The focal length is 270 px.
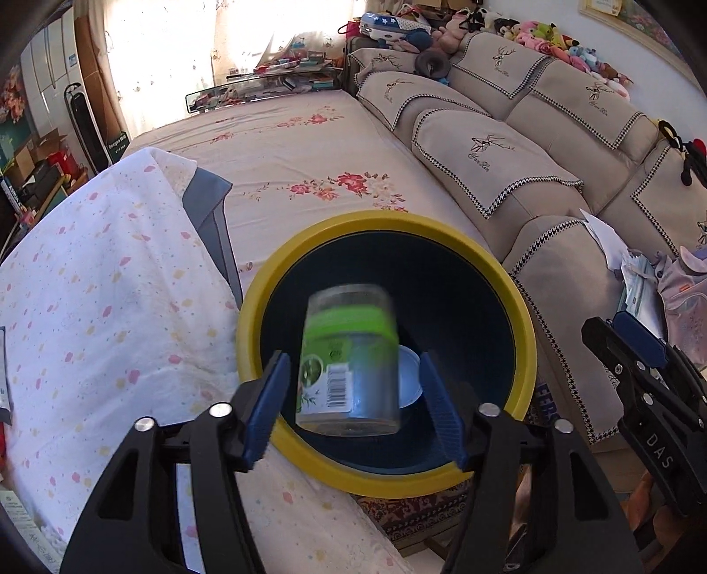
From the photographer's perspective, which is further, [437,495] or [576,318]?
[437,495]

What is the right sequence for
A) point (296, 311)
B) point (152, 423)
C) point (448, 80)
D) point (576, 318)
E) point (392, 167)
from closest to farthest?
point (152, 423) < point (296, 311) < point (576, 318) < point (392, 167) < point (448, 80)

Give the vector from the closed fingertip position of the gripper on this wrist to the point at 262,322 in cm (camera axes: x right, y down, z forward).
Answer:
(-6.5, -1.2, 6.2)

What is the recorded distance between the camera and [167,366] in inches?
4.54

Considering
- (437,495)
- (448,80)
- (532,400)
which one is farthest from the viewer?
(448,80)

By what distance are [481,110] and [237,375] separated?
1.657 metres

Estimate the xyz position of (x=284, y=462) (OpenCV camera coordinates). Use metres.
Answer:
(-0.041, 0.105, 0.138)

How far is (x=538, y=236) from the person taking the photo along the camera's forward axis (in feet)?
2.062

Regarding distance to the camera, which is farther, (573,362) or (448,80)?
(448,80)

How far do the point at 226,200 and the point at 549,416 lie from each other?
141.2cm

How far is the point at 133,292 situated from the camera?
0.132 m

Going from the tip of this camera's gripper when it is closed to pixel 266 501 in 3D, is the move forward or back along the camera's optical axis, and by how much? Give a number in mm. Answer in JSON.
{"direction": "back", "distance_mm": 35}

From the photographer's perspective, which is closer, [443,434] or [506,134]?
[443,434]

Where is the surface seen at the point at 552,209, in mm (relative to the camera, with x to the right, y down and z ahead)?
(657, -266, 683)

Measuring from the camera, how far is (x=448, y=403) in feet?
0.253

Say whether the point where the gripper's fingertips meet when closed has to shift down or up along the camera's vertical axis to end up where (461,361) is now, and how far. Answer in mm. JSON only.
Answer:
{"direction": "down", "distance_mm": 42}

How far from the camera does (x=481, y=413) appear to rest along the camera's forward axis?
0.069m

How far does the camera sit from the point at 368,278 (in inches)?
11.11

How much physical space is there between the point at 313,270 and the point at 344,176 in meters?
0.937

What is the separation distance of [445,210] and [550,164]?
0.508m

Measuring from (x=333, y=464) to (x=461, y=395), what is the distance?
0.105m

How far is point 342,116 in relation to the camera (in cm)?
142.2

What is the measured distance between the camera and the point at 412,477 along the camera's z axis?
0.446 feet

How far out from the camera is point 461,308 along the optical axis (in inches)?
10.35

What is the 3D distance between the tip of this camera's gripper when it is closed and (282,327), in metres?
0.108

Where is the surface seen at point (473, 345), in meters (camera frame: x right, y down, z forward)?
(0.125, 0.056, 0.255)
